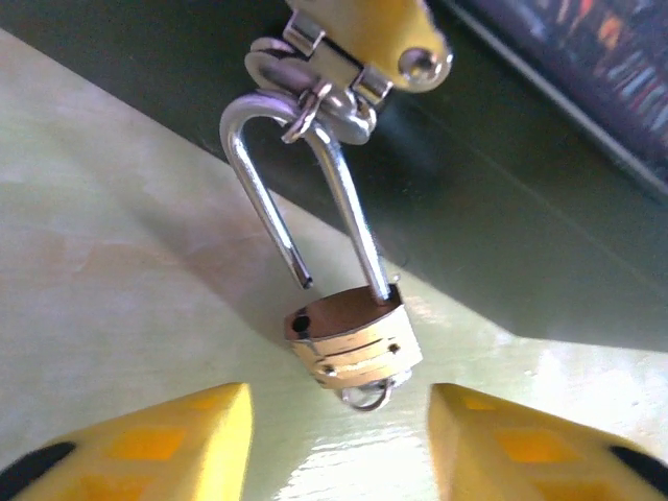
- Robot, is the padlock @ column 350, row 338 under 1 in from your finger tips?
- Yes
